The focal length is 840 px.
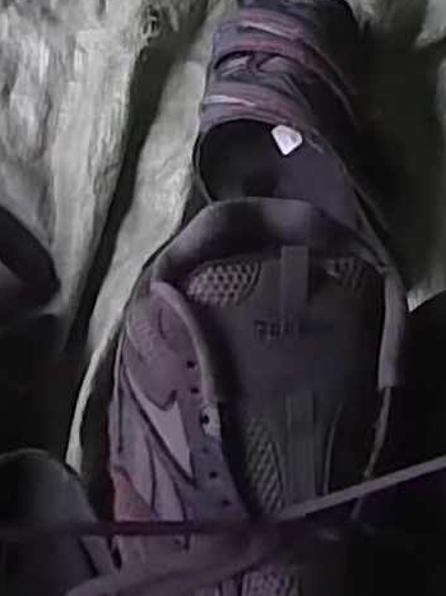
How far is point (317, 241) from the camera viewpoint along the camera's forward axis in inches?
15.27

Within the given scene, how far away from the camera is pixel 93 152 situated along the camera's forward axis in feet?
2.747

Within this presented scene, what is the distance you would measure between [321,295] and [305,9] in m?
0.459

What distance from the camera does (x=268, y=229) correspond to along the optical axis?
385mm

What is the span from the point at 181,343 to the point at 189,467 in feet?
0.173

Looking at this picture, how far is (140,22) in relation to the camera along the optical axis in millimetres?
858

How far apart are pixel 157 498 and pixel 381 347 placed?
11.7 centimetres

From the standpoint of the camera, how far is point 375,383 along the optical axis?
34.7 cm

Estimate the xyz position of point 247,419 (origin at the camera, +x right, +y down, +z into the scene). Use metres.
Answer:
(0.011, 0.049, 0.342)

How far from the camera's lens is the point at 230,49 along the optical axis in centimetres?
75.1

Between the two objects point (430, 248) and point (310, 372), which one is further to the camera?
point (430, 248)

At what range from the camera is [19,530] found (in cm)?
69.9

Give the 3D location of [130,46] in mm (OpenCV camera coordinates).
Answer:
(-92, -254, 852)

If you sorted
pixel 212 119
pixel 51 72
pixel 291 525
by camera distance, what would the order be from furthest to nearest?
1. pixel 51 72
2. pixel 212 119
3. pixel 291 525

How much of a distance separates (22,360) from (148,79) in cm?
30.6

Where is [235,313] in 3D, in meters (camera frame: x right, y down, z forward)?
(0.005, 0.006, 0.342)

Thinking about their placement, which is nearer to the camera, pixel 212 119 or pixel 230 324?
pixel 230 324

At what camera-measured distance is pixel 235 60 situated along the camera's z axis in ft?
2.444

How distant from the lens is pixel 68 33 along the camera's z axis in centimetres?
89.1

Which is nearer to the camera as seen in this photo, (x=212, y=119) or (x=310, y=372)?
(x=310, y=372)

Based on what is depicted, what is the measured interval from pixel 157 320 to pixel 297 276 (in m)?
0.060

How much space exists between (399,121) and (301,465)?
1.871 feet

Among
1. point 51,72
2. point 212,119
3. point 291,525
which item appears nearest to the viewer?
point 291,525
